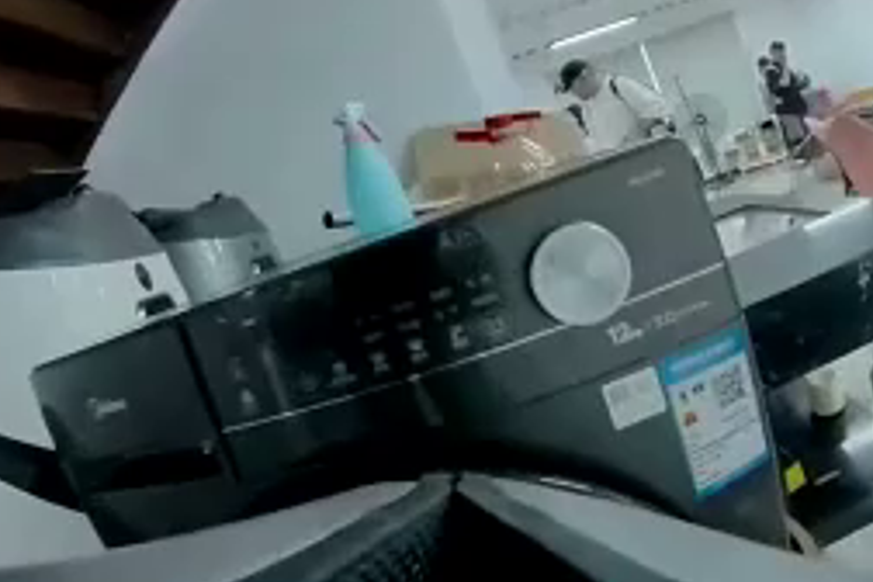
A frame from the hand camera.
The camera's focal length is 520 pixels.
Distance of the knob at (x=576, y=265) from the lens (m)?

About 0.319 m.

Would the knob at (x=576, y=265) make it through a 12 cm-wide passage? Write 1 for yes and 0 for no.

1

